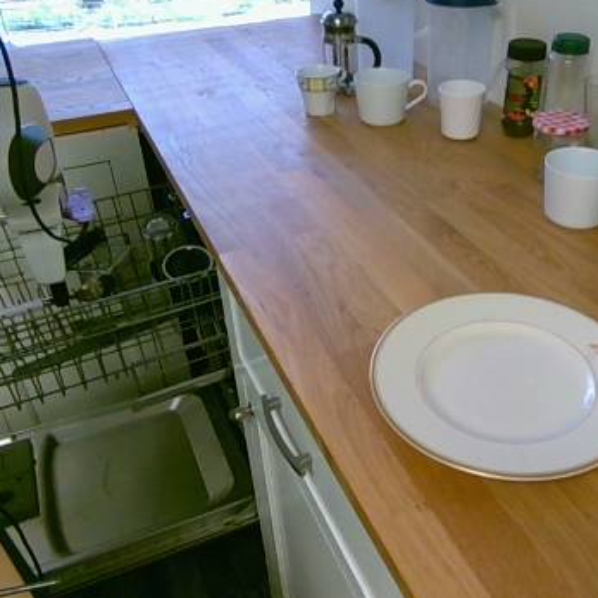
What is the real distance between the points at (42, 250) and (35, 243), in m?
0.012
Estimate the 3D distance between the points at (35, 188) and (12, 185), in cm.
2.9
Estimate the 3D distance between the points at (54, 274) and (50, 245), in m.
0.043
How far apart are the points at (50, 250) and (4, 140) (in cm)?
16.6
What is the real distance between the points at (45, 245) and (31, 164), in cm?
13.1
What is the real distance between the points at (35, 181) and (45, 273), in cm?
14.6
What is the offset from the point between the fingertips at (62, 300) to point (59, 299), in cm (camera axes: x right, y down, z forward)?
0.1, -0.3, -1.3
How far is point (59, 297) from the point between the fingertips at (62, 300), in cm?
1.6
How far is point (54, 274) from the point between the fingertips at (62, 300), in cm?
14.8
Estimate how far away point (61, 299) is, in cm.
101.3
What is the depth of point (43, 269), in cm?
88.4
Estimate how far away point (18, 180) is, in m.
0.778
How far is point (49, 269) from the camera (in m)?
0.887
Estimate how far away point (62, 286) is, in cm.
100.0
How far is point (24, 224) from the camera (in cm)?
85.6
